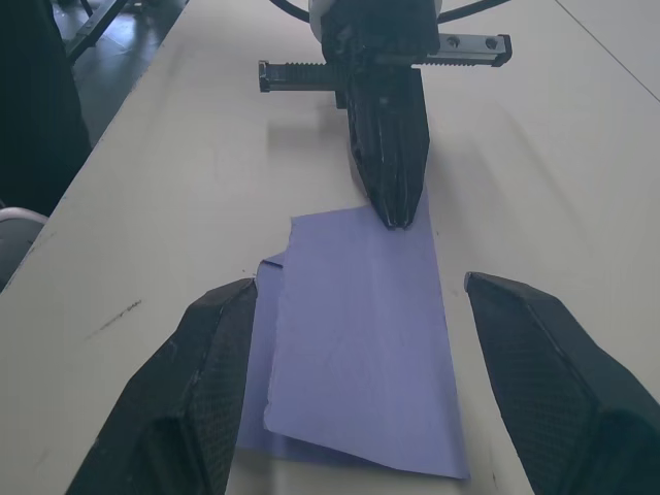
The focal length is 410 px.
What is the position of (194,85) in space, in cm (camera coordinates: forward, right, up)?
(24.2, -8.2, 9.7)

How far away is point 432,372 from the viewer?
14.0 cm

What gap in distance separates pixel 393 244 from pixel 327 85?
3.29 inches

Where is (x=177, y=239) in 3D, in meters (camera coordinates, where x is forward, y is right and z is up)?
(0.169, -0.064, 0.002)

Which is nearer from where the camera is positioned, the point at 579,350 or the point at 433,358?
the point at 579,350

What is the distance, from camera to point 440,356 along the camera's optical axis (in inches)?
5.70

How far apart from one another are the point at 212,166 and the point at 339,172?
0.06 meters

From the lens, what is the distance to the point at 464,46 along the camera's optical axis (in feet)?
0.57

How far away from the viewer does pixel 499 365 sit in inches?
3.30

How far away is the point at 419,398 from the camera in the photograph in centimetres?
13.3

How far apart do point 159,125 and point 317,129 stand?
85 mm

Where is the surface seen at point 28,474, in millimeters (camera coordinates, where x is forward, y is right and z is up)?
(113, -85, -65)

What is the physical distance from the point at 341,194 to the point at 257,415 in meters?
0.11

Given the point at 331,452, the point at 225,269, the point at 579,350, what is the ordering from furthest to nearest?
the point at 225,269, the point at 331,452, the point at 579,350

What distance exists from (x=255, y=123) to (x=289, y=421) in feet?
0.54

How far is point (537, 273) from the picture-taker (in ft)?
0.61

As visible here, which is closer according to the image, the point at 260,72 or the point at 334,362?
the point at 334,362

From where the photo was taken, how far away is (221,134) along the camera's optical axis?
21.6 cm

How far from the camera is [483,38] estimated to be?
0.579ft

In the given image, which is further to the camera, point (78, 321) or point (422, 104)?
point (422, 104)

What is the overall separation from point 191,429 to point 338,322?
9.2 cm

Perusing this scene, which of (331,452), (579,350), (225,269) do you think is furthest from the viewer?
(225,269)

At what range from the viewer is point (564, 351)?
6.4 cm
